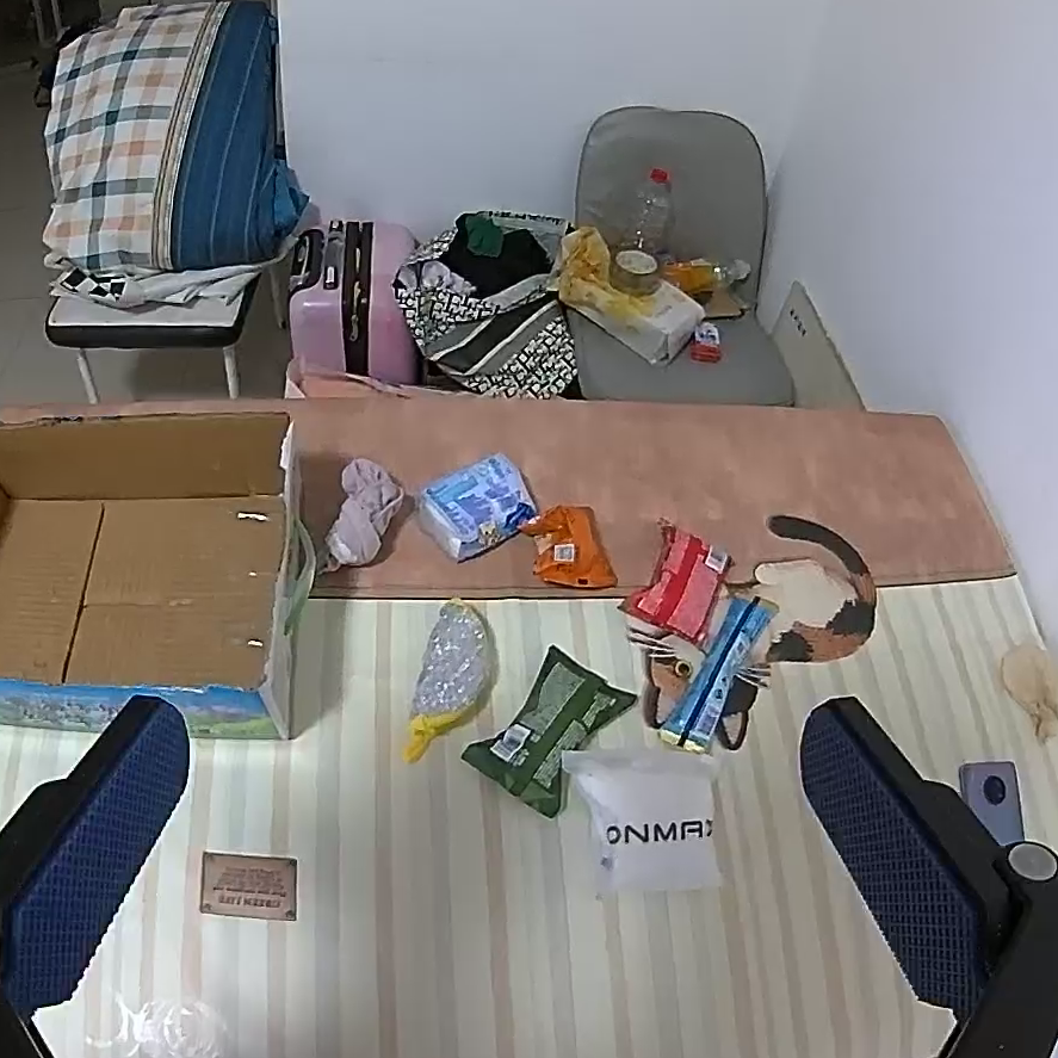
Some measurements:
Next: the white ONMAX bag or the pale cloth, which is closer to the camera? The white ONMAX bag sits closer.
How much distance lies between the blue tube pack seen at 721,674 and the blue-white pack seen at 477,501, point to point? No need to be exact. Roughly 26 cm.
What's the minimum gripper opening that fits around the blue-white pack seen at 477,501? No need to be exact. It's about 10 cm across.
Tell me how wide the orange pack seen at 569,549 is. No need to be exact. The orange pack seen at 569,549: about 6 cm.
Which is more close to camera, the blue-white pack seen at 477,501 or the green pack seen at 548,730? I'd say the green pack.
